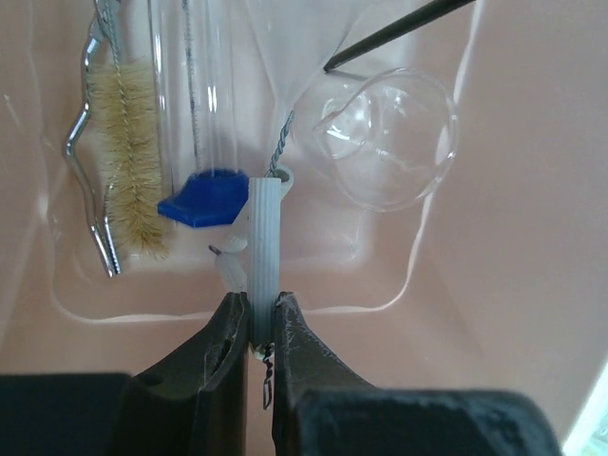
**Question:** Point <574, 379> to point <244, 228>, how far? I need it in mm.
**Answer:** 126

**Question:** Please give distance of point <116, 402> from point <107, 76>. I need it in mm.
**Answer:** 170

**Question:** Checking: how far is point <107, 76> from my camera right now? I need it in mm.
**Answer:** 167

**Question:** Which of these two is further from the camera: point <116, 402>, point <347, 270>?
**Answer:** point <347, 270>

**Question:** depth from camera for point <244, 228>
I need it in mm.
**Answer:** 140

